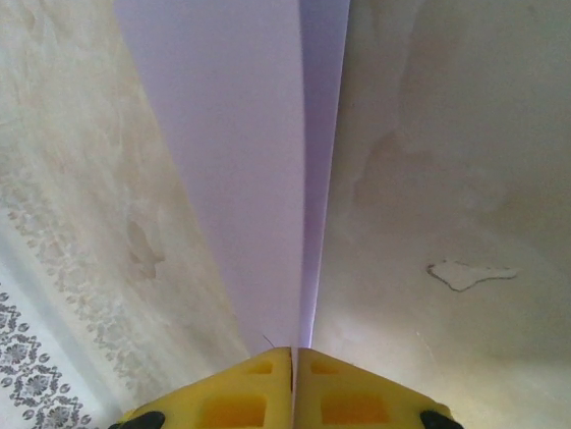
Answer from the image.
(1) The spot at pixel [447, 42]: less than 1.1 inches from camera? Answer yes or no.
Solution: no
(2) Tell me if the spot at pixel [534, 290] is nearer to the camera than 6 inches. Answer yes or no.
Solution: yes
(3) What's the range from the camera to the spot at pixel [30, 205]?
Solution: 13.7 inches
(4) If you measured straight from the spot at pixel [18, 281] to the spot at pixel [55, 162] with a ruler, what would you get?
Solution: 21.5 inches
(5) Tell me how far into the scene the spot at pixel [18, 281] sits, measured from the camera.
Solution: 26.1 inches
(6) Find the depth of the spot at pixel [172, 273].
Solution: 7.3 inches
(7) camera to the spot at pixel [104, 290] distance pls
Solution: 11.9 inches
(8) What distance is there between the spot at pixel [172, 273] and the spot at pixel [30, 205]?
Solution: 9.3 inches
